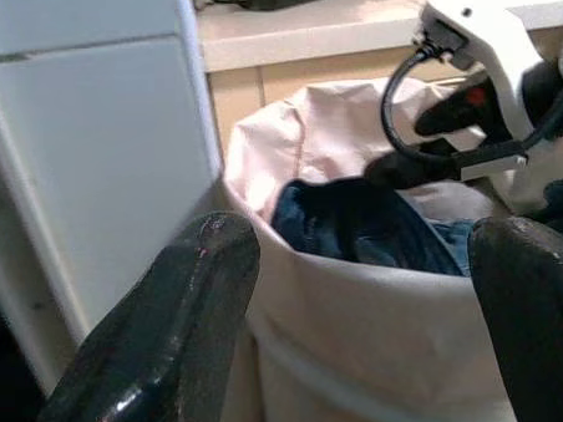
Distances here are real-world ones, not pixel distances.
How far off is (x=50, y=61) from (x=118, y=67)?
0.133 feet

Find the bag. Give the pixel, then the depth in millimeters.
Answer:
(389, 389), 308 millimeters

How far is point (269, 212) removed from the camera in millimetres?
450

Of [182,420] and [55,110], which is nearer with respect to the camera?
[182,420]

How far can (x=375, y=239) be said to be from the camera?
41.9 centimetres

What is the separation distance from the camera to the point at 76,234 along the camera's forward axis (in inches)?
15.54

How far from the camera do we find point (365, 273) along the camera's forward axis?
0.28 metres

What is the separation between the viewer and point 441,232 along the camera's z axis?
495mm

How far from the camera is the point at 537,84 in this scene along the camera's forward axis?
26.5cm

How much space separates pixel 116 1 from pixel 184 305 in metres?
0.30

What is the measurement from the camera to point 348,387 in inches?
12.79

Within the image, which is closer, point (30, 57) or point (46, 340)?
point (30, 57)

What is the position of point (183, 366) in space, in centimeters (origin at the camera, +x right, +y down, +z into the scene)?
(-1.2, 1.9, 6.4)

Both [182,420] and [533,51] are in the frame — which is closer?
[182,420]

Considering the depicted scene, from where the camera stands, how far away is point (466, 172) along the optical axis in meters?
0.30

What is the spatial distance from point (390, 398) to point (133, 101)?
25.7cm

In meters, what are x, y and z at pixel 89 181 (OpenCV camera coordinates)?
(-0.138, -0.022, 0.374)

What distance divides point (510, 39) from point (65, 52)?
27.0cm
